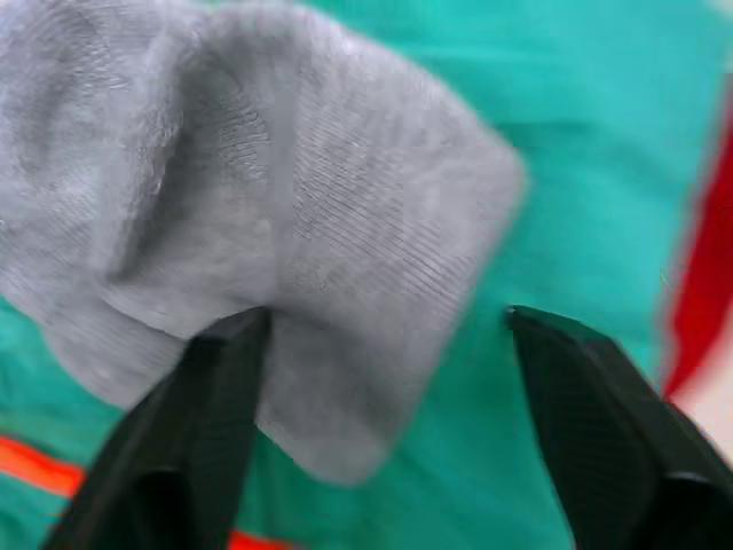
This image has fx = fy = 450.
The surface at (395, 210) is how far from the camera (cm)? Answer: Roughly 8.3 centimetres.
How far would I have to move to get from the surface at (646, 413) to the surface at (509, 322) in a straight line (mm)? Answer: Estimated: 36 millimetres.
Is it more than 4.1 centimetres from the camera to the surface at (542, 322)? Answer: Yes.
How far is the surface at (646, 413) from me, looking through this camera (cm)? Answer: Estimated at 6.4 centimetres.
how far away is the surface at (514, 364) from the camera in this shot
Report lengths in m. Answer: Its depth is about 0.100 metres.
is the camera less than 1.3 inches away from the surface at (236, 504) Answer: No.
